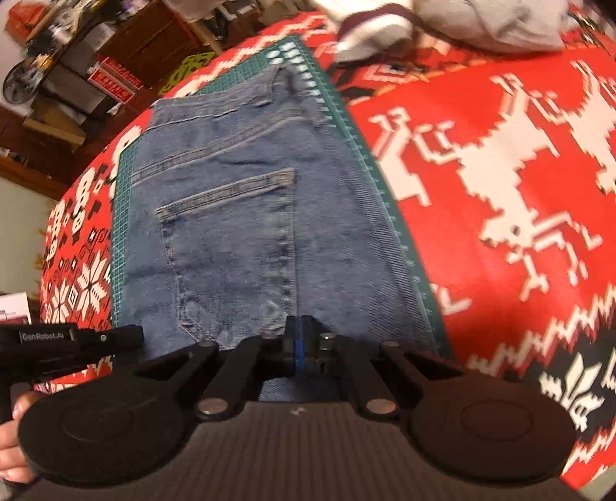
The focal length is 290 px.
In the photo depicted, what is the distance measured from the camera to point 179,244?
210mm

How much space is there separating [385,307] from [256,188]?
0.112 metres

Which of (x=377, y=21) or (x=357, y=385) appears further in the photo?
(x=377, y=21)

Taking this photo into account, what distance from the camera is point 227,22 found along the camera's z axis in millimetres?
1291

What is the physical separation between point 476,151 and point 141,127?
1.376 feet

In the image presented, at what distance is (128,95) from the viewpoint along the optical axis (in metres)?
1.569

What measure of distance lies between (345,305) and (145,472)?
0.135 m

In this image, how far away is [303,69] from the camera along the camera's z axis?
235 mm

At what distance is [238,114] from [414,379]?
0.216 m

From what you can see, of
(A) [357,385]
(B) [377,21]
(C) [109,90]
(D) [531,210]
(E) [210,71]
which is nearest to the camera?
(A) [357,385]

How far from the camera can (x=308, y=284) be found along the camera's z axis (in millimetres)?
167

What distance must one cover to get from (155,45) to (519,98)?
1868mm

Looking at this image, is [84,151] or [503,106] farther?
[84,151]

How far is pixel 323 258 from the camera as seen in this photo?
166 mm

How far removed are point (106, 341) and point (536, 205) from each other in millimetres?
323

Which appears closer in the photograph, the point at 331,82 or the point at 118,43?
the point at 331,82

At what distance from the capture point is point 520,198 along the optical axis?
136 millimetres

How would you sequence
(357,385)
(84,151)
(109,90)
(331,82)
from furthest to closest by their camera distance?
(84,151), (109,90), (331,82), (357,385)

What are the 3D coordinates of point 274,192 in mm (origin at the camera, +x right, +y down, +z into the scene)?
(-14, -39, 184)

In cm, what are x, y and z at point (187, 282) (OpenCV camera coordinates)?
(-8.4, 2.2, 20.8)

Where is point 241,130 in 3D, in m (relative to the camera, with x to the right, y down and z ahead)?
(-0.042, -0.093, 0.201)

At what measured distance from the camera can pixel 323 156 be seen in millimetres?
174

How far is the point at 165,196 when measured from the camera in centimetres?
21.7
